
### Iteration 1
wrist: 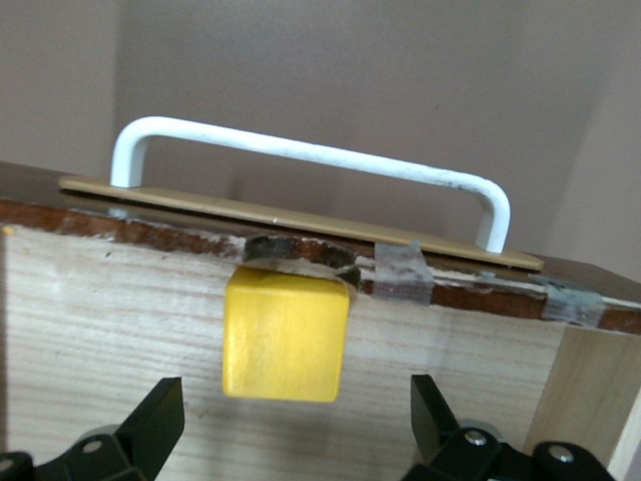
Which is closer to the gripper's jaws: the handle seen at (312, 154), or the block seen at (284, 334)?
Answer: The block

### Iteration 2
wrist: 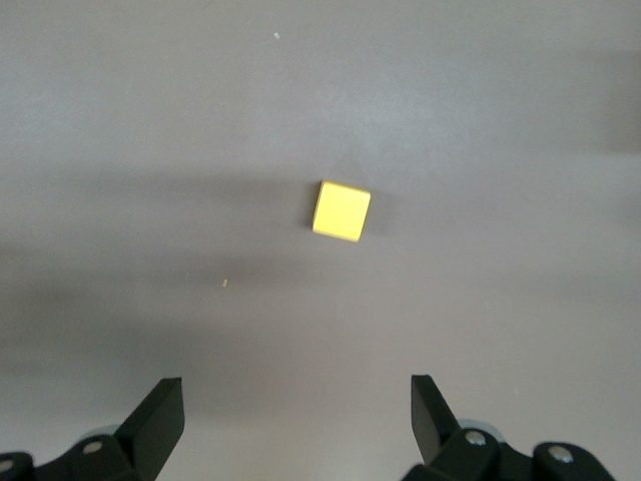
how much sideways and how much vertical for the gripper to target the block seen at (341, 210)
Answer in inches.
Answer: Right by 1.2 inches, up by 2.5 inches
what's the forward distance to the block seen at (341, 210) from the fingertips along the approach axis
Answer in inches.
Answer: 9.3 inches

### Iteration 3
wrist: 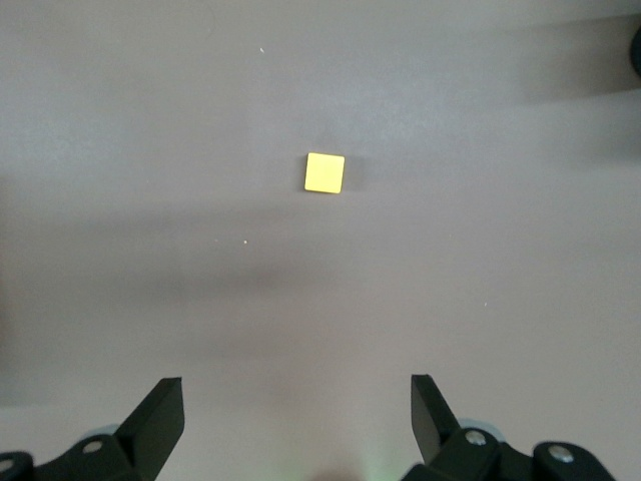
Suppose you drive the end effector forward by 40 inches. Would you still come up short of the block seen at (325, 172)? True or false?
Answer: False
